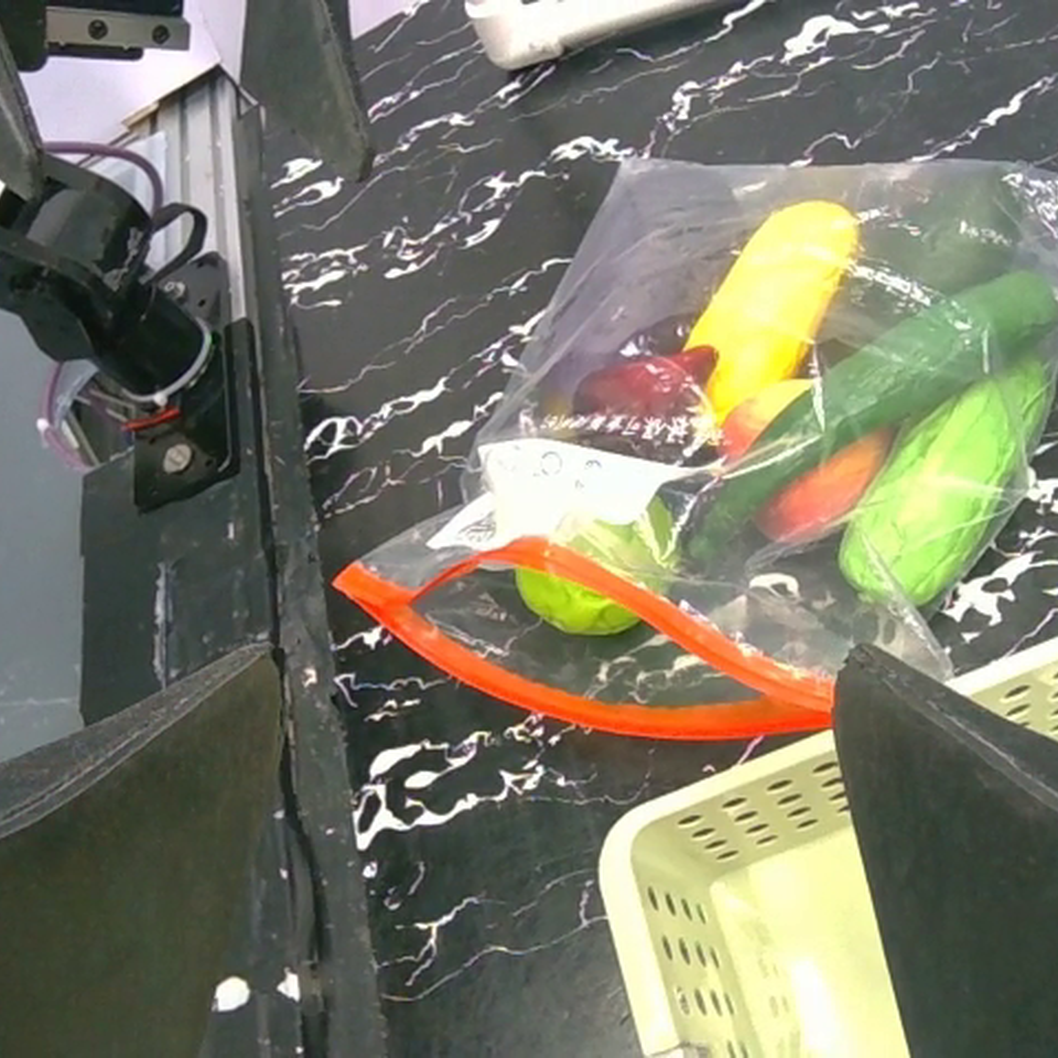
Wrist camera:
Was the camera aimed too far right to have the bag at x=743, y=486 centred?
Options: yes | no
no
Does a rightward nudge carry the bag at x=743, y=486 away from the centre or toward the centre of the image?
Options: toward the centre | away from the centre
away from the centre
